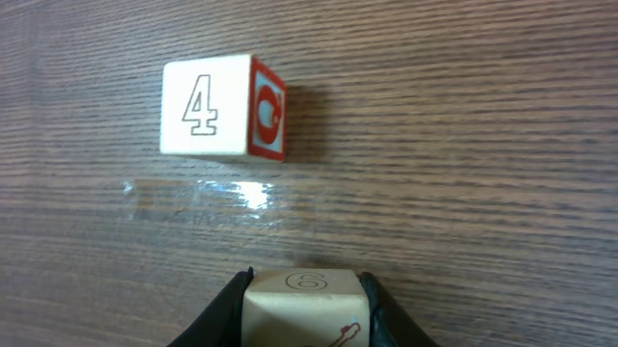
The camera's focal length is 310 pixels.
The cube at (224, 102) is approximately 0.040m in width.
